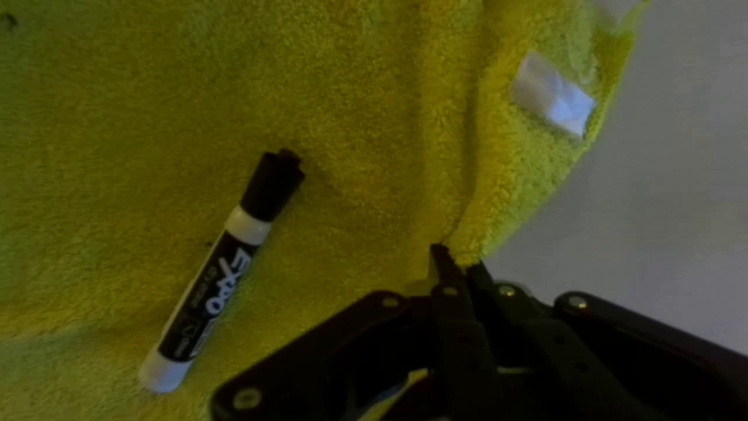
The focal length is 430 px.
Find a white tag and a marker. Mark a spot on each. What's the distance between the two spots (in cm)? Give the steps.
White tag: at (553, 96), depth ≈ 14.5 cm
Marker: at (216, 280), depth ≈ 17.2 cm
Offset across the image ≈ 14.0 cm
Depth offset = 17.2 − 14.5 = 2.7 cm
Total distance = √(offset across the image² + depth offset²) = √(14.0² + 2.7²) = 14.3 cm
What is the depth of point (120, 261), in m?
0.181
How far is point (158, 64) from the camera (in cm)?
16.4
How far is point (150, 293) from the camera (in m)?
0.185
